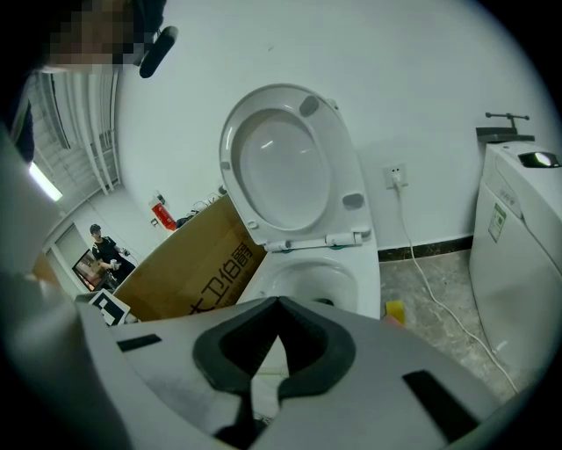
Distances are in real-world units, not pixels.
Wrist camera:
| pixel x=227, y=289 to pixel x=295, y=258 straight line | 273mm. |
| pixel x=198, y=194 to pixel x=375, y=301 straight line | 1103mm. |
| pixel x=185, y=202 to pixel x=220, y=141 straight line | 992mm. |
| pixel x=198, y=194 distance from viewpoint | 875mm. |
| depth to pixel x=220, y=141 | 311mm. |
| camera depth of pixel x=242, y=203 | 386mm. |
| depth offset pixel x=185, y=202 relative to pixel x=227, y=289 | 590mm. |
| sensor-to-pixel x=375, y=301 distance | 187mm. |
